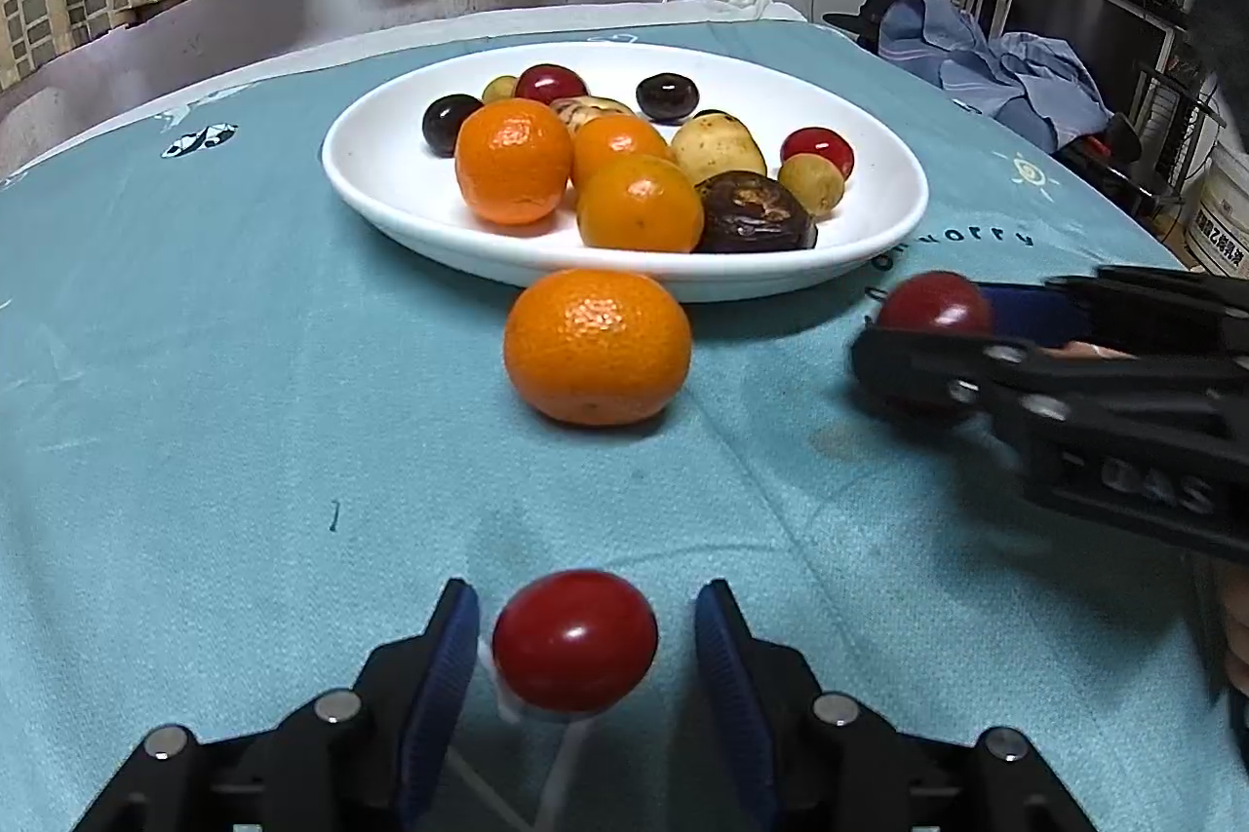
Operator: Which one is more distant from the lens: the white plate near column 380, row 165 or the orange near column 597, row 345?
Robot: The white plate.
Operator: Compare the depth of the dark wrinkled fruit near column 440, row 126 and the tangerine near column 641, row 200. Which is farther?
Robot: The dark wrinkled fruit.
Operator: Could you tell me how far apart the dark wrinkled fruit near column 440, row 126 and the orange near column 597, row 345 really are? Roughly is fine.
Robot: About 7 inches.
